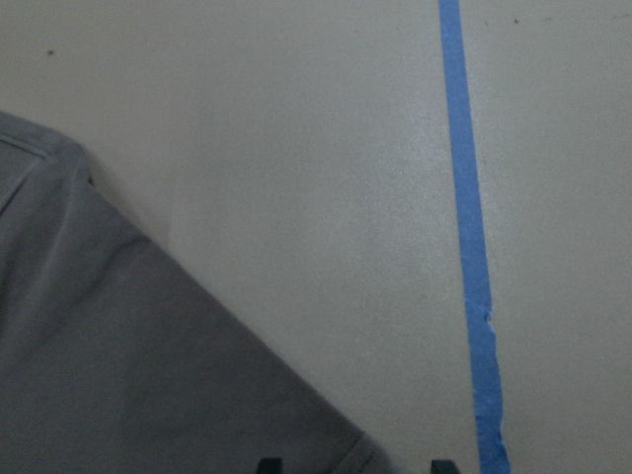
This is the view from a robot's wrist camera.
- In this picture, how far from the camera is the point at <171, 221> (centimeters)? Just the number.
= 20.4
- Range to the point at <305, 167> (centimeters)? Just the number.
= 20.8
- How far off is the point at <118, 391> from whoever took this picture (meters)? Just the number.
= 0.178
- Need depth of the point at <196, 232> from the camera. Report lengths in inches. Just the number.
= 7.9
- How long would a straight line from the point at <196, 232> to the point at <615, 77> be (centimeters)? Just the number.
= 20.4
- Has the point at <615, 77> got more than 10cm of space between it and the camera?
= yes
